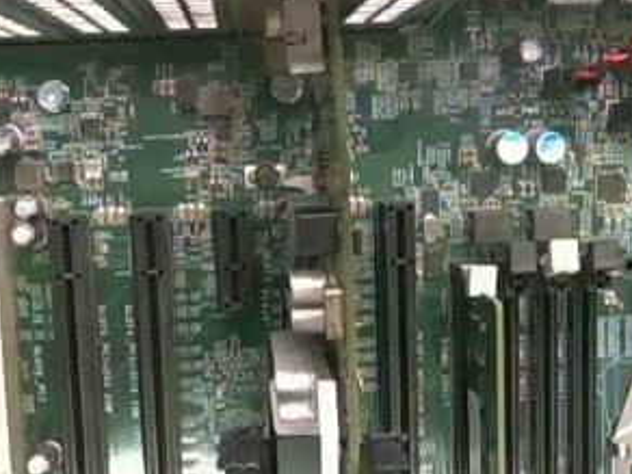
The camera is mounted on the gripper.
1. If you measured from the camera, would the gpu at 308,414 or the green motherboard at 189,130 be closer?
gpu
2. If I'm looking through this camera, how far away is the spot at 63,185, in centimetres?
21.1
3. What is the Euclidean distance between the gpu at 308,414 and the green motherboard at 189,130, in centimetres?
9.3
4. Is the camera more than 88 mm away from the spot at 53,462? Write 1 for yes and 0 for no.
1
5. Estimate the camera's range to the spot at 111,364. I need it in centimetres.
21.8
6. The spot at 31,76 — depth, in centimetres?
20.7
